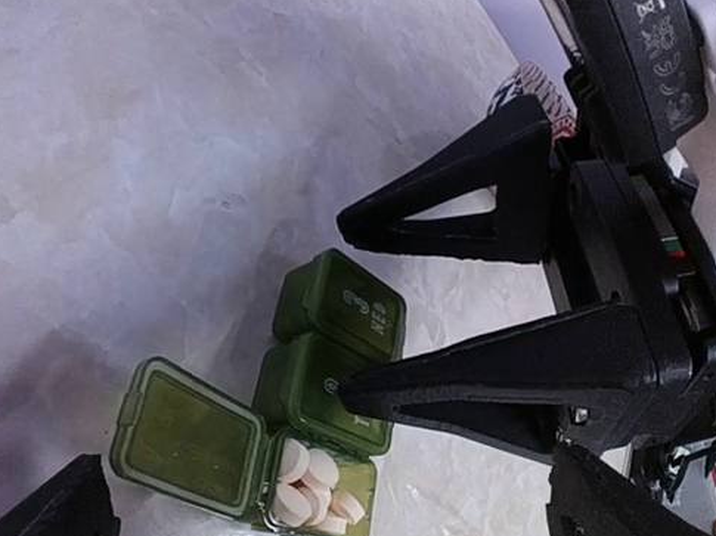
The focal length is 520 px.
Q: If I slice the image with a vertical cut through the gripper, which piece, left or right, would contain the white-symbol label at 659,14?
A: Right.
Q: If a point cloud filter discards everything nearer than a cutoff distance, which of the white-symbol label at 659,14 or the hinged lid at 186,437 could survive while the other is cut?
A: The hinged lid.
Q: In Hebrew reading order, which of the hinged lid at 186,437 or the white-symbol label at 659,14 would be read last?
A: The hinged lid.
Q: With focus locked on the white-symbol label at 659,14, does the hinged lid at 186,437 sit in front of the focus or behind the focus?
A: Behind the focus.
